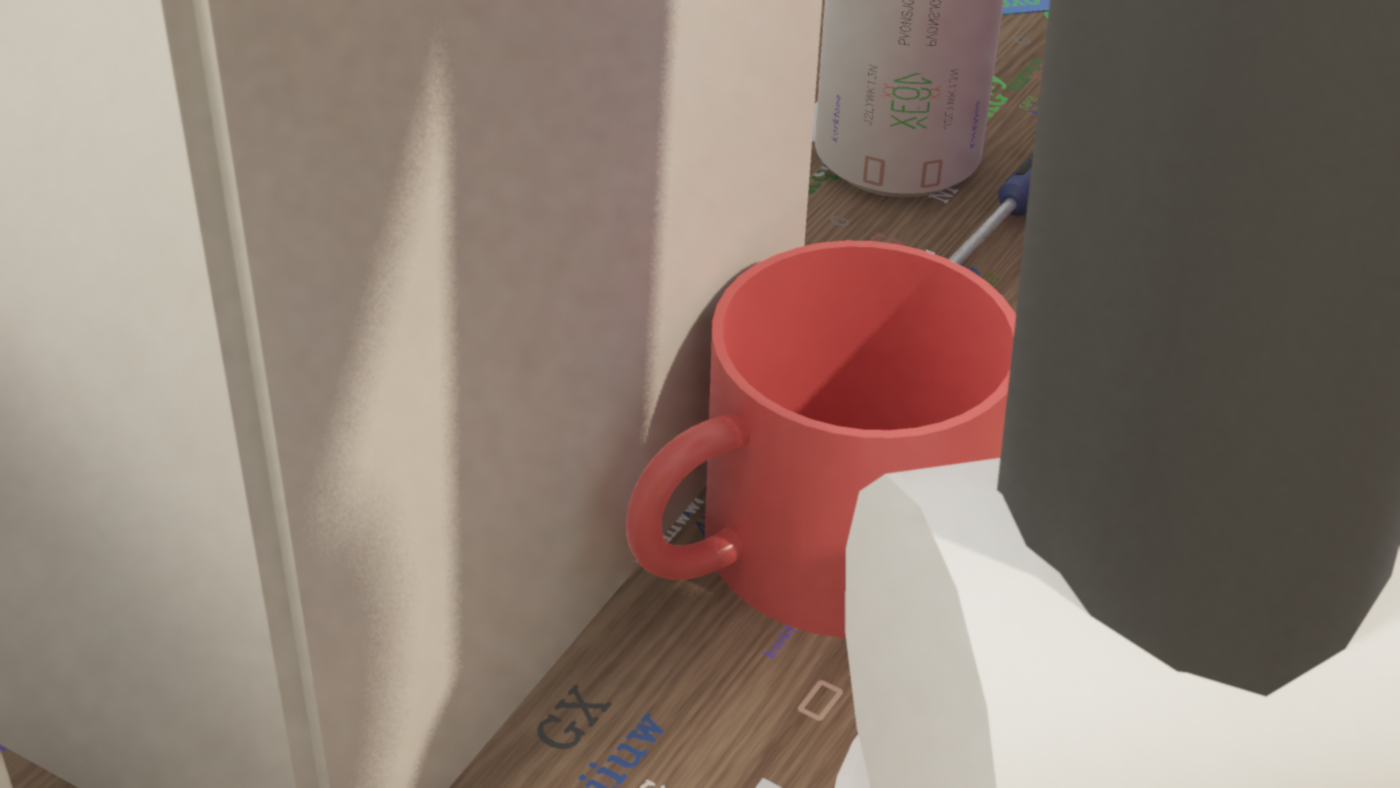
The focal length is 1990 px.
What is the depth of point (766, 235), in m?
0.60
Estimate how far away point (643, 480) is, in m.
0.55
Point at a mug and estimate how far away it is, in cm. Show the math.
Position in the image: (835, 368)
Endpoints: (755, 608), (918, 249)
Apparent size = sqrt((918 - 755)^2 + (608 - 249)^2) = 394 px
Physical size: about 11.8 cm
Distance from the camera = focal length * physical size / apparent size = 1990 * 11.8 / 394 = 59.6 cm
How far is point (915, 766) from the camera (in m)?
0.44
